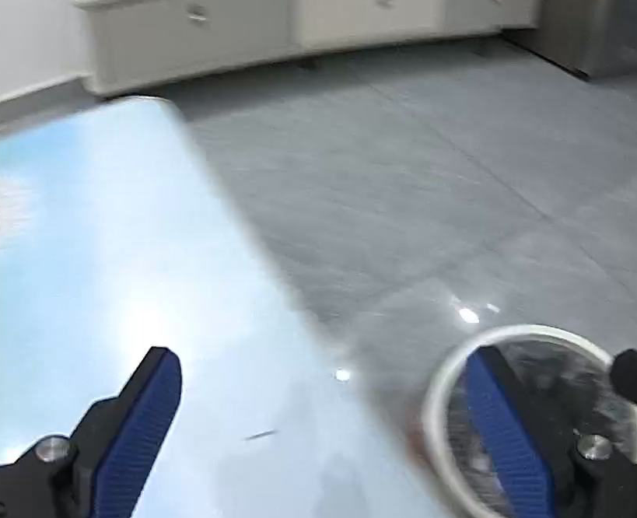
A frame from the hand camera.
the bin at (x=436, y=401) camera distance: 42.8 centimetres
the tabletop at (x=19, y=261) camera distance: 27.2 centimetres
point (x=449, y=467) camera distance: 37.9 centimetres
